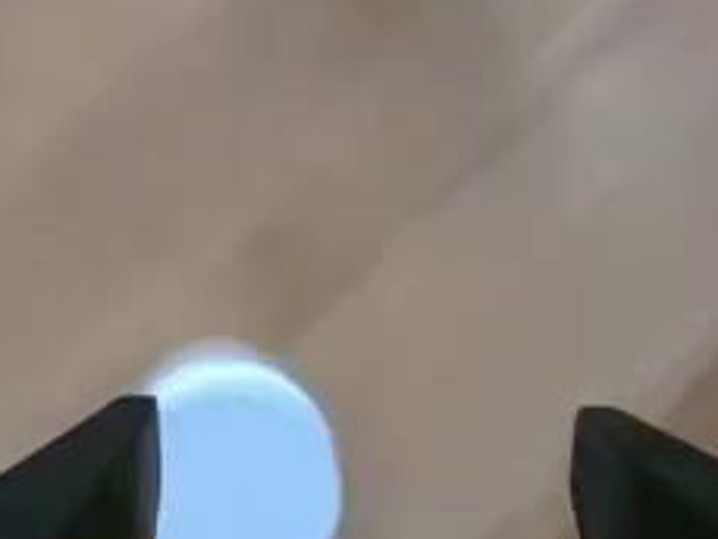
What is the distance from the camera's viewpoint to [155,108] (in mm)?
228

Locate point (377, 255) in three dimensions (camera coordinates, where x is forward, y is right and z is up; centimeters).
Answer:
(23.6, 0.4, 0.3)

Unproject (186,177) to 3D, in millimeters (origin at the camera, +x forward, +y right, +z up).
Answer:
(229, -39, 21)

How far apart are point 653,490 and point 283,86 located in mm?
161

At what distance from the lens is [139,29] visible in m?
0.227

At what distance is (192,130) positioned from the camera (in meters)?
0.229

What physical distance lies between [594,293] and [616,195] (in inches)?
0.93

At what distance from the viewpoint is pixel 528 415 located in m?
0.242

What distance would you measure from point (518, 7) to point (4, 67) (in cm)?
11.9

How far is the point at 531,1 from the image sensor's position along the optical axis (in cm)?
24.1

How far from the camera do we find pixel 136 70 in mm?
227

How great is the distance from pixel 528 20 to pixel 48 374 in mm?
138

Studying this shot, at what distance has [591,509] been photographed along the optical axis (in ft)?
0.341

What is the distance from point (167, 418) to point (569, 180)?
0.405ft

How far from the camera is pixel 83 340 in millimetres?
226

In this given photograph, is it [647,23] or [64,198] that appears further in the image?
[647,23]

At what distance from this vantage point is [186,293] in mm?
229

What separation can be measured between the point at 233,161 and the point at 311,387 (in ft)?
0.179

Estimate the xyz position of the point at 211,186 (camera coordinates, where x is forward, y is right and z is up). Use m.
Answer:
(0.230, -0.034, 0.019)
